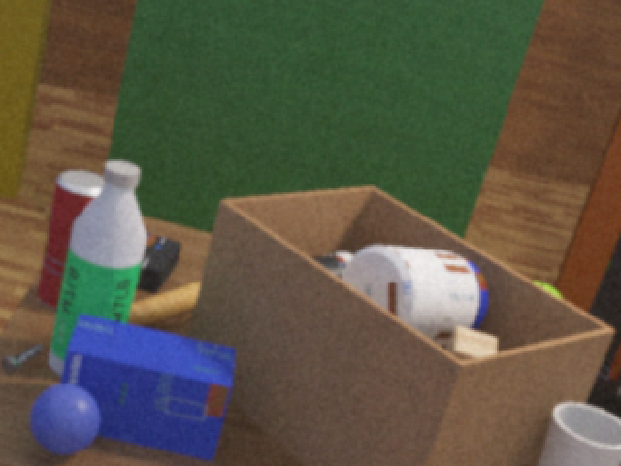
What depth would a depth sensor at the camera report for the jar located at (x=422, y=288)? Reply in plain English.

Around 1073 millimeters.

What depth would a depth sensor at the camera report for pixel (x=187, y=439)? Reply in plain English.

Around 1039 millimeters.

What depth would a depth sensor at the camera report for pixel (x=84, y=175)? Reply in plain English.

Around 1204 millimeters.

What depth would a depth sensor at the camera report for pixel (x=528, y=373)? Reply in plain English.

Around 1019 millimeters.

